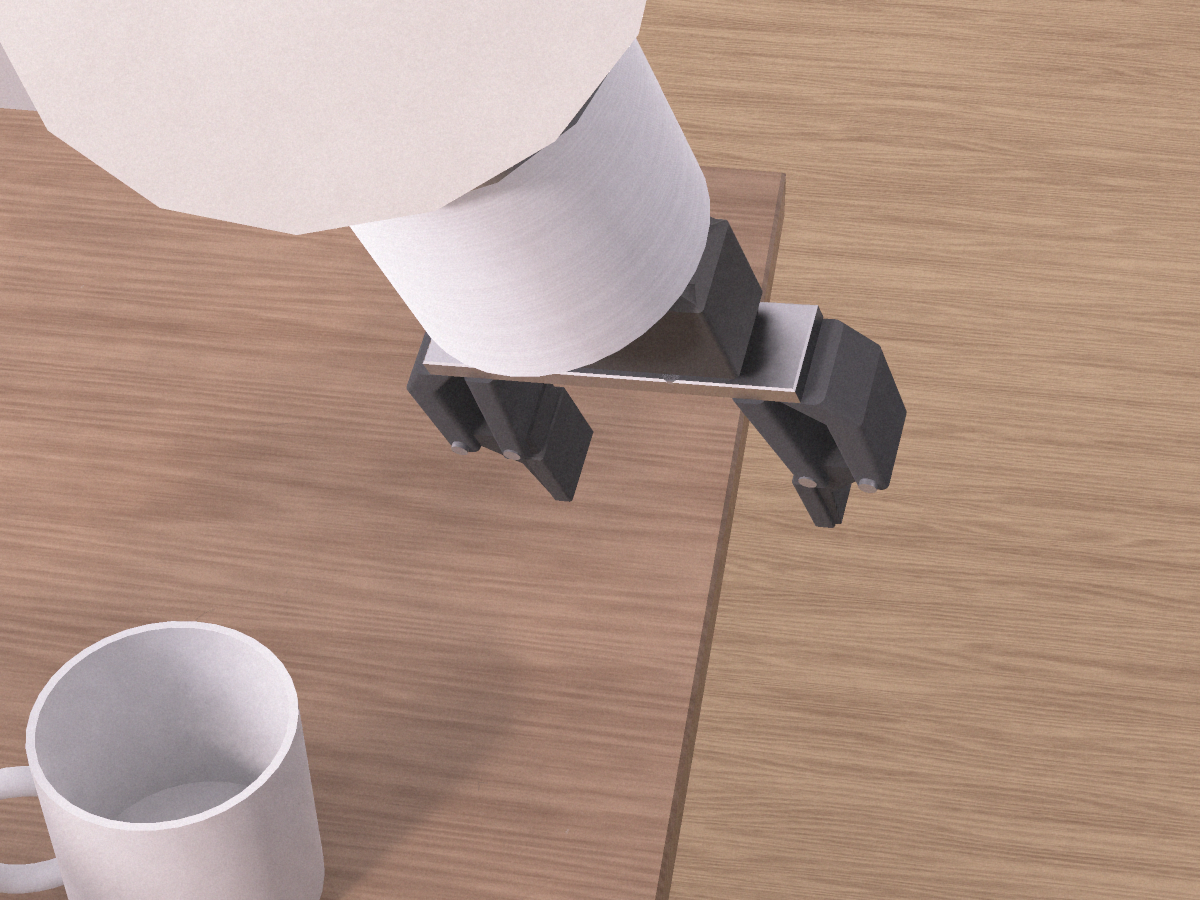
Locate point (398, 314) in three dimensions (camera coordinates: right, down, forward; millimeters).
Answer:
(-90, -61, 1057)

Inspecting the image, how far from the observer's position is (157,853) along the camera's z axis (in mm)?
750

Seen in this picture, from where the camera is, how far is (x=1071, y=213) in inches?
98.72

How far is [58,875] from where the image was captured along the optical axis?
2.649ft

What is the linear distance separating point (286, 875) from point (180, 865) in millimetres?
48

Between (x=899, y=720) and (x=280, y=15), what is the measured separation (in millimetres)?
1695

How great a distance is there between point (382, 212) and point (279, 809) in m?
0.410

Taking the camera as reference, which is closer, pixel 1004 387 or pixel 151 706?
pixel 151 706

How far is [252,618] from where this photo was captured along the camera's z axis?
92.5cm

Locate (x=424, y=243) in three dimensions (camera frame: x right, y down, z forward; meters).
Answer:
(-0.034, -0.040, 0.461)

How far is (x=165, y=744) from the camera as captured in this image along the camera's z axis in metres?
0.844

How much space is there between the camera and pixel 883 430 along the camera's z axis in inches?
21.68

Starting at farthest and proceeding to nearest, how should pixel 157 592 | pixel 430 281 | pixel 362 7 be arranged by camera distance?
pixel 157 592 → pixel 430 281 → pixel 362 7

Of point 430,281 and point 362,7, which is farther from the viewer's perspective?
point 430,281

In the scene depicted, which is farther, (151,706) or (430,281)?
(151,706)

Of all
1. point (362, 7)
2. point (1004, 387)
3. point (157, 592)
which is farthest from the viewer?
point (1004, 387)

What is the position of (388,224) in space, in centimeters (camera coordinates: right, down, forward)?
(-4.1, -4.4, 45.9)

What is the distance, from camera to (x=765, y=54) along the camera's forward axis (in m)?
2.732

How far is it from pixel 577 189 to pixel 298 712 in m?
0.359

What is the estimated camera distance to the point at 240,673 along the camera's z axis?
81.3cm

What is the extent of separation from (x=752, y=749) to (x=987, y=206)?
791 mm

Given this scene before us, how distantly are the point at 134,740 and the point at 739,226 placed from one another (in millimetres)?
406

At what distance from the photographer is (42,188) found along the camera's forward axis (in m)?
1.129
